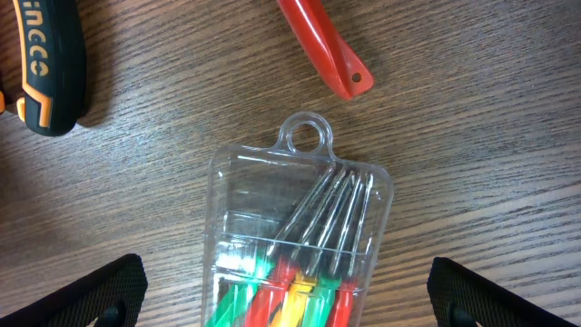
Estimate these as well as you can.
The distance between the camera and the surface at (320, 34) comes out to 3.9 in.
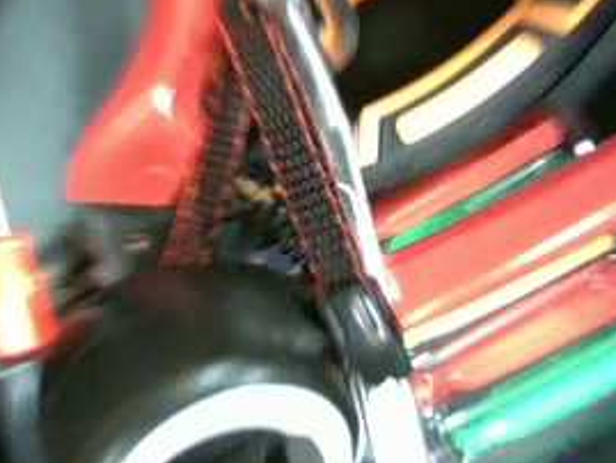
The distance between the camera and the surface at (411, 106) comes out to 5.9 in.
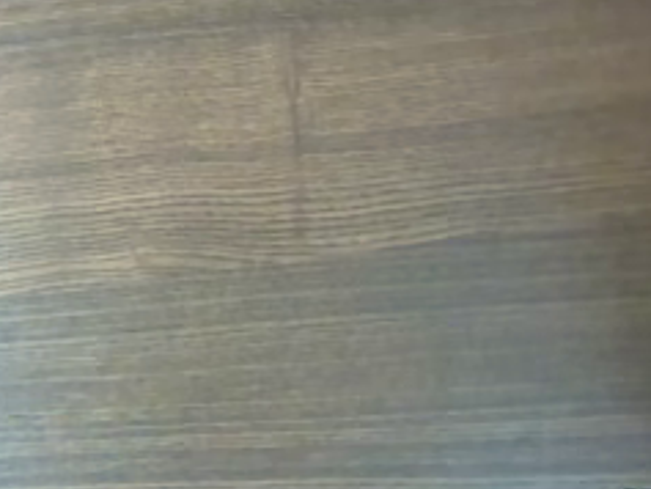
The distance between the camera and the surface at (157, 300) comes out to 15.3 in.
